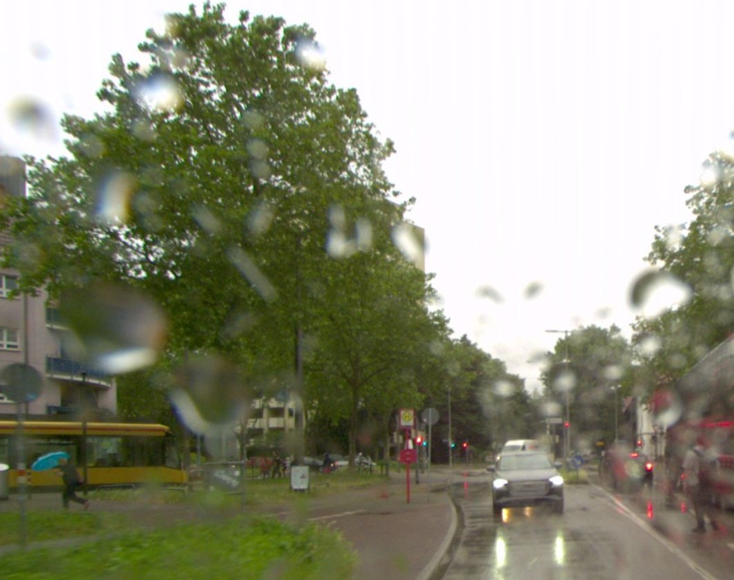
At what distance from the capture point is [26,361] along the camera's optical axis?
40437 mm

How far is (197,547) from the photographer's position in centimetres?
944

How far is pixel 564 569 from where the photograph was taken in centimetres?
787

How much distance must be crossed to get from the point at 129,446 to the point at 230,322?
10944mm

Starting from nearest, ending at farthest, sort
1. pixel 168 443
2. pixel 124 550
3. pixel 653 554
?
1. pixel 653 554
2. pixel 124 550
3. pixel 168 443

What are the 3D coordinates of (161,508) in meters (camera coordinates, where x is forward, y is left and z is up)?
(21.40, 6.12, -6.84)

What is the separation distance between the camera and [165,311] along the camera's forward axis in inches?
878

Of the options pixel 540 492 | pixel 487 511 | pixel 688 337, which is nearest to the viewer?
pixel 540 492

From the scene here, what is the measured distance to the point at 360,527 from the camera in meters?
14.2

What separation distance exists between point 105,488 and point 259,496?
8377mm

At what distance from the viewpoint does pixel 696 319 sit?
28303mm

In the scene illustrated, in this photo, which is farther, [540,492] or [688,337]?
[688,337]

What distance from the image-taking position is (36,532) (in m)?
13.9

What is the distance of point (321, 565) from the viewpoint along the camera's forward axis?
8127 mm

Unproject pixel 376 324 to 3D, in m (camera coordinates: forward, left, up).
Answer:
(39.07, -0.91, -1.90)

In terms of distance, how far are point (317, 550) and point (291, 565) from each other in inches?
16.9

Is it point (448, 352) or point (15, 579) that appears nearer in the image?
point (15, 579)

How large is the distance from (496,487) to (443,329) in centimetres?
2552

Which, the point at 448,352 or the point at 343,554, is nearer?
the point at 343,554

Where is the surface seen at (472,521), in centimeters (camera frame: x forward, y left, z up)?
(1454, -242, -541)

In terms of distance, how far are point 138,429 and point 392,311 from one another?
559 inches

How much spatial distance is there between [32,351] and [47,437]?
14.1 metres

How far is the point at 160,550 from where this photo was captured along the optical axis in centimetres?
955
